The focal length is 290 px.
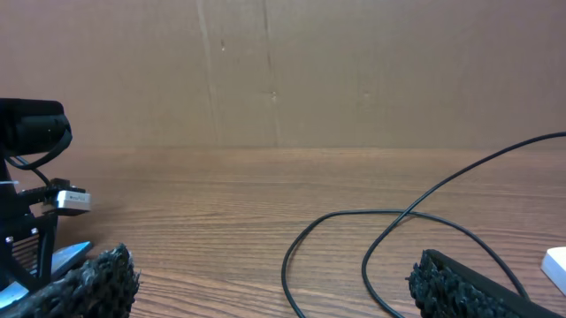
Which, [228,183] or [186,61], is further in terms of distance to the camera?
[186,61]

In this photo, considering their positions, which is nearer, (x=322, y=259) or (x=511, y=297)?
(x=511, y=297)

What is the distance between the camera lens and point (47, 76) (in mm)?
724

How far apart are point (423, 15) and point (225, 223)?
0.481 meters

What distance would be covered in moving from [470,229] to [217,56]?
545 mm

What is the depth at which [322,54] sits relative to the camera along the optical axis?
0.559 m

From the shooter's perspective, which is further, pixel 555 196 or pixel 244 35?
pixel 244 35

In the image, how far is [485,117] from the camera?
536 millimetres

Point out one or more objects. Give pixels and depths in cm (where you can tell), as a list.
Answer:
- cardboard wall (283,71): 59.0 cm
- socket (557,266)

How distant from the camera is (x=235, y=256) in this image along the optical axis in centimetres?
35.9

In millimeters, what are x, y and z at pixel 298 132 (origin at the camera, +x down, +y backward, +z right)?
(-57, -634, 40)

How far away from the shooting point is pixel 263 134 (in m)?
0.655

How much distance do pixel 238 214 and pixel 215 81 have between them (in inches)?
12.90

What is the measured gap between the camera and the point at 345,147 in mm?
623

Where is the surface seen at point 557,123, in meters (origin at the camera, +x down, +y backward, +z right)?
(-0.062, -0.513, 0.499)

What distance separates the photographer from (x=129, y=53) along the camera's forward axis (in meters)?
0.650

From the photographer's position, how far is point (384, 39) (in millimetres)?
523

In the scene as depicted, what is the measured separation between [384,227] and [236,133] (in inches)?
15.91
